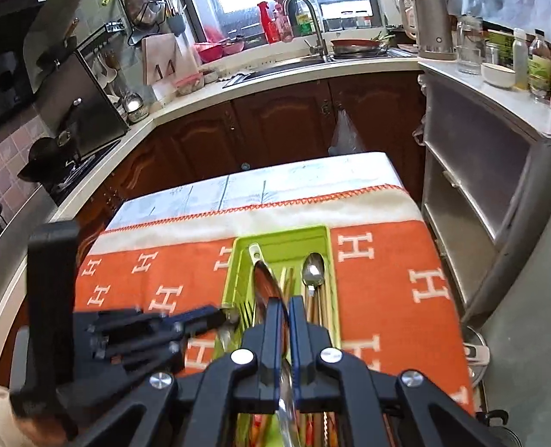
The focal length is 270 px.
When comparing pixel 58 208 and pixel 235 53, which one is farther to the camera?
pixel 235 53

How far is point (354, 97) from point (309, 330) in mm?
968

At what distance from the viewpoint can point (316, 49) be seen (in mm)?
1091

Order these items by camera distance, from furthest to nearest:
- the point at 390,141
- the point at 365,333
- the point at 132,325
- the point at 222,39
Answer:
the point at 222,39 → the point at 390,141 → the point at 365,333 → the point at 132,325

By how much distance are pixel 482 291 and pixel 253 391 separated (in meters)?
0.81

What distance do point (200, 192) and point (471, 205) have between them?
0.70 m

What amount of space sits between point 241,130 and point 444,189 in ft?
2.64

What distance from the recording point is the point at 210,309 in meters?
0.21

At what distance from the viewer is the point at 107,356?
12.2 cm

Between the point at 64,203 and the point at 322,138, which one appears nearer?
the point at 64,203

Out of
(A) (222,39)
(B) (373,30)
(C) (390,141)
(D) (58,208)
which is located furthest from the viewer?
(A) (222,39)

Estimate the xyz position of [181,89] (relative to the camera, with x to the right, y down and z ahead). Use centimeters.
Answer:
(-48.2, -69.0, 116.3)

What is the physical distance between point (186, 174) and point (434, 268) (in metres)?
1.08

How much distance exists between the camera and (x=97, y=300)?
0.38 m

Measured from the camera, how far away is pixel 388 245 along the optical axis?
0.32 metres

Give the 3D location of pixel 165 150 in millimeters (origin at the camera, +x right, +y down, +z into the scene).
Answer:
(-479, -319, 1045)

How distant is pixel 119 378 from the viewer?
104mm

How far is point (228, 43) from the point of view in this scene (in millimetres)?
1214

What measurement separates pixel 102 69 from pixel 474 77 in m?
1.47

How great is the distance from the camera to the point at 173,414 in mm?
59

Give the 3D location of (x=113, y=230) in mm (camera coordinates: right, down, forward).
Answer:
(-381, 12, 538)

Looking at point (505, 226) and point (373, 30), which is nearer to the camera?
point (505, 226)

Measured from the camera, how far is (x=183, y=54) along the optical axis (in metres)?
1.15
